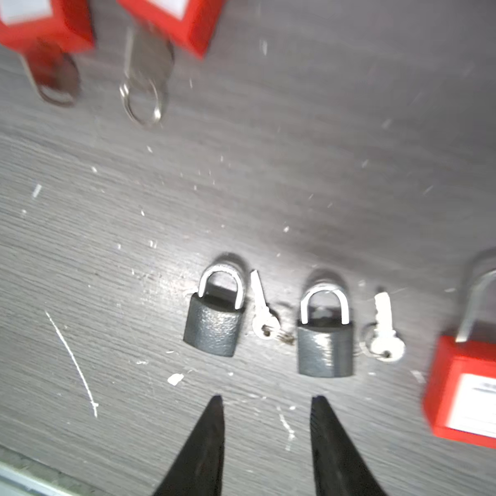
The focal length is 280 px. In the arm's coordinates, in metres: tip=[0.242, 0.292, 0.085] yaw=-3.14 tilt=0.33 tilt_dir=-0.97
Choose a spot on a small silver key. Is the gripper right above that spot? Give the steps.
Small silver key: pixel (262, 309)
Where the gripper would land: (290, 316)
Error right in the image ≈ -0.016 m
Error up in the image ≈ 0.004 m
Image right, in the arm's axes = (cos(yaw), sin(yaw)) = (cos(-3.14), sin(-3.14)) = (-1.000, -0.002)
Image up, in the arm's axes = (-sin(yaw), cos(yaw)) = (0.002, -1.000)
Move = error right × image right + error up × image up = -0.016 × (-1.000, -0.002) + 0.004 × (0.002, -1.000) = (0.016, -0.004) m
New position = tip + move = (0.242, 0.292) + (0.016, -0.004) = (0.258, 0.288) m
Distance to move = √(0.016² + (-0.004)²) = 0.016 m
Lined up (within 0.02 m)? 0.016 < 0.02, so yes
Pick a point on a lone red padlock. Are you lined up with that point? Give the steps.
Lone red padlock: pixel (483, 387)
Where the gripper would land: (290, 316)
Error right in the image ≈ 0.097 m
Error up in the image ≈ -0.019 m
Image right, in the arm's axes = (cos(yaw), sin(yaw)) = (cos(-3.14), sin(-3.14)) = (-1.000, -0.002)
Image up, in the arm's axes = (-sin(yaw), cos(yaw)) = (0.002, -1.000)
Move = error right × image right + error up × image up = 0.097 × (-1.000, -0.002) + (-0.019) × (0.002, -1.000) = (-0.097, 0.019) m
New position = tip + move = (0.242, 0.292) + (-0.097, 0.019) = (0.145, 0.311) m
Distance to move = √((-0.097)² + 0.019²) = 0.099 m
Lined up (within 0.02 m)? 0.099 ≥ 0.02, so no
